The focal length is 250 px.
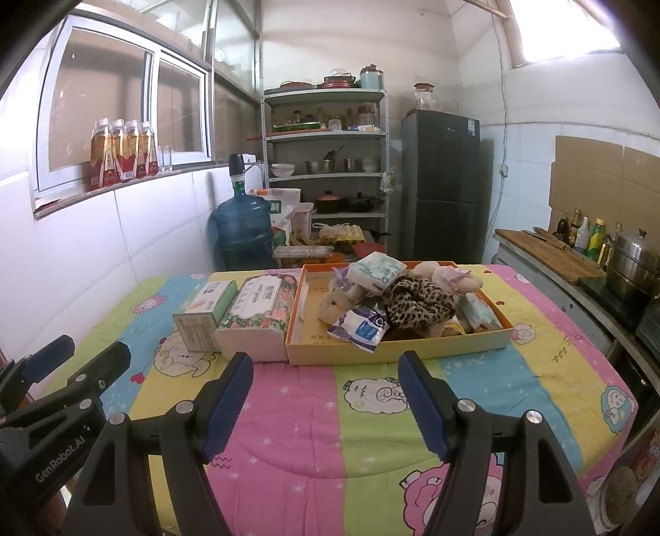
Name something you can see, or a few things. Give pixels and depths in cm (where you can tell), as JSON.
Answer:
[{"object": "green-and-white box", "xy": [204, 313], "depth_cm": 28.4}, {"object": "floral tissue pack", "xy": [258, 317], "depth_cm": 28.5}, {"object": "shallow orange-rimmed tray", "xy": [395, 351]}, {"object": "pale green-patterned pack", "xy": [378, 268], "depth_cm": 32.6}, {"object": "pinkish plush", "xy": [449, 278], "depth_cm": 30.2}, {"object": "blue-and-white soft pack", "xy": [361, 327], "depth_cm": 27.6}]

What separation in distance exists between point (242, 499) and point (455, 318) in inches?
11.70

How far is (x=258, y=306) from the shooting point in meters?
0.30

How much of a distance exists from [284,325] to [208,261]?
87.3 centimetres

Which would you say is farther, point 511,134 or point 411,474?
point 511,134

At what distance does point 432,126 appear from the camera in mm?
1474

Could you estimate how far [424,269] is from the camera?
0.34 metres

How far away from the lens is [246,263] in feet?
3.66

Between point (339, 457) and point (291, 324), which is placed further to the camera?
point (291, 324)

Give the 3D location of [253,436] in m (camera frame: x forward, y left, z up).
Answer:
(0.208, 0.071, -0.143)

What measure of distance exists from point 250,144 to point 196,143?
992mm

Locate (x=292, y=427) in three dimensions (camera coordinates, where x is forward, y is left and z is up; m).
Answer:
(0.218, 0.033, -0.134)

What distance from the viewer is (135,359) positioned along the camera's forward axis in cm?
29.3

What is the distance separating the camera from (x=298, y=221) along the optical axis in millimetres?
1513

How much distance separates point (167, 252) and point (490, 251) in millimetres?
2301

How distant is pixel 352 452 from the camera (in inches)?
7.50

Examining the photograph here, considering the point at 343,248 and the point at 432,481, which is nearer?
the point at 432,481

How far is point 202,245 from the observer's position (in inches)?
37.54
